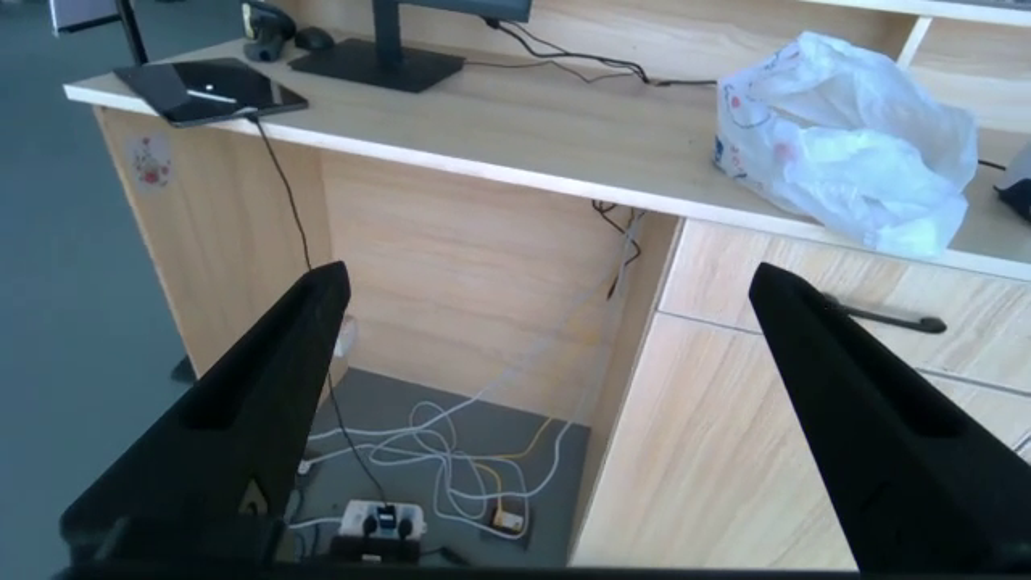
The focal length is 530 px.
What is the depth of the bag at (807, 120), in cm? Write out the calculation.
Actual size ≈ 24.7 cm
Edges: (721, 82), (962, 189)
Apparent size = sqrt((962 - 721)^2 + (189 - 82)^2) = 264 px
Depth = focal length * actual size / apparent size = 530 * 24.7 / 264 = 49.6 cm
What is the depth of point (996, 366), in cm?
57.6
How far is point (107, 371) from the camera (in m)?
1.420
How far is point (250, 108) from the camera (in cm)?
61.9
